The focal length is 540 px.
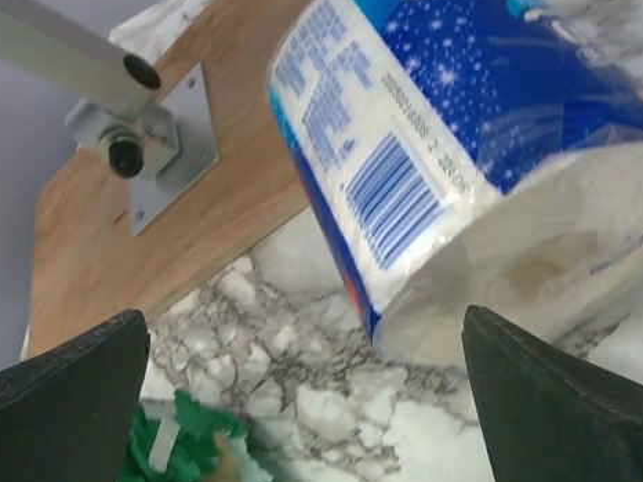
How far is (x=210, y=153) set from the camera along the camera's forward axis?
0.364 metres

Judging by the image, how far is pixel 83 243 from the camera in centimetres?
45.9

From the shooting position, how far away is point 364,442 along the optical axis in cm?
24.4

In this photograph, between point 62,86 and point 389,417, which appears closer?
point 389,417

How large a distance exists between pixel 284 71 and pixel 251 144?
0.156m

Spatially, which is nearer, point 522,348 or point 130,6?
point 522,348

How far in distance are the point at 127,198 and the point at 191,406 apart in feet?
0.761

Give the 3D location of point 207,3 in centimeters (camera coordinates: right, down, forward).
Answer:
(-9.7, -20.2, 46.2)

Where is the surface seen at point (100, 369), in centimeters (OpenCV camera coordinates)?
(-4.8, 2.8, 11.6)

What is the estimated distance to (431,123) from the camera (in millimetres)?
134

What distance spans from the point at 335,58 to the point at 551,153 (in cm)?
7.5

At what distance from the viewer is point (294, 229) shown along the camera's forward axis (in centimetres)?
31.3

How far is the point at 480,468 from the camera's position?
0.207 meters

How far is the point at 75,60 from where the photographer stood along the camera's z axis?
31.0 centimetres

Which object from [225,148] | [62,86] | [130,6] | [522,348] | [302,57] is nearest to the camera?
[522,348]

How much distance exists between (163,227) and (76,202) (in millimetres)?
159

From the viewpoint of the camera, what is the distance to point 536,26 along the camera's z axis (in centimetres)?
13.9

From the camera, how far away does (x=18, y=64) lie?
0.976ft

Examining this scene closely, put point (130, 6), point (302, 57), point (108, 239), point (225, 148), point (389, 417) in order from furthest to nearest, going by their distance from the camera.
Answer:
point (130, 6) > point (108, 239) > point (225, 148) > point (389, 417) > point (302, 57)

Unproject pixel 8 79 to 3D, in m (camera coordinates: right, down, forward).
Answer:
(-0.329, -0.170, 0.569)

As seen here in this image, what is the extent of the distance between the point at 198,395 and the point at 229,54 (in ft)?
0.770

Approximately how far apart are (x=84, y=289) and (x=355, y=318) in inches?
10.54
